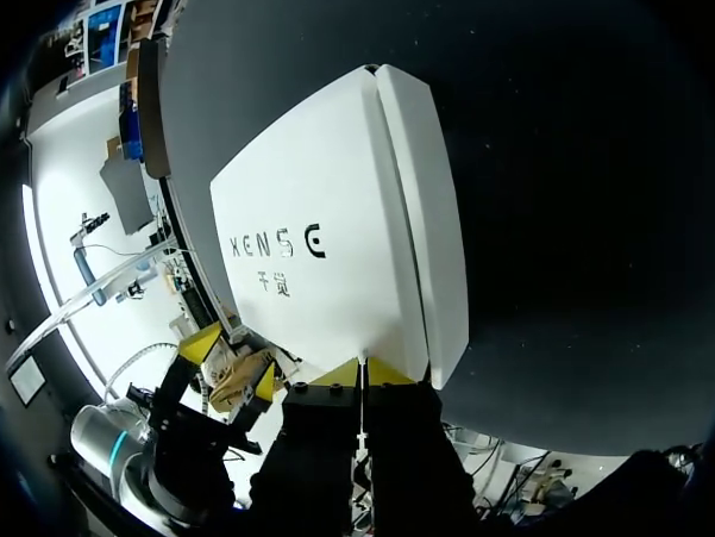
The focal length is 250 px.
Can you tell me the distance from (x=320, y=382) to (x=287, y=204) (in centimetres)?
7.6

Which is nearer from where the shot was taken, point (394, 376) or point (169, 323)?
point (394, 376)

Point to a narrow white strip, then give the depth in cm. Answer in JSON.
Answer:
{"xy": [422, 213], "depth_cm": 7.7}

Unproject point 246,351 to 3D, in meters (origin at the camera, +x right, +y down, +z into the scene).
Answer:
(-1.073, 0.798, 2.165)

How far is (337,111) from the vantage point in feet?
0.24

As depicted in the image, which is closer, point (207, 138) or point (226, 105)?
point (226, 105)

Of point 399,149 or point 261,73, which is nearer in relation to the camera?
point 399,149

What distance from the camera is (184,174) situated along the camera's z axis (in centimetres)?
40.6

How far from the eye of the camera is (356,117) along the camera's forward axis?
6.9 centimetres

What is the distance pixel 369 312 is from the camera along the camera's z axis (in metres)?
0.10

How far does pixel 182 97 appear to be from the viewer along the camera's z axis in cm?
29.0

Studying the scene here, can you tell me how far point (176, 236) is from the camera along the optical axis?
1.02 meters

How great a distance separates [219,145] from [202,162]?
9.3cm

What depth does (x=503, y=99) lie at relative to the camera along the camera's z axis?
6.9 cm

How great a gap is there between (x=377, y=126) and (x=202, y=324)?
4.838 feet

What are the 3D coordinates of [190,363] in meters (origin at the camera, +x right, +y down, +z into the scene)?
(-0.127, 0.071, 0.150)

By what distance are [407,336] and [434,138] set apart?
77 millimetres

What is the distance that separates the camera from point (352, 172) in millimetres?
77
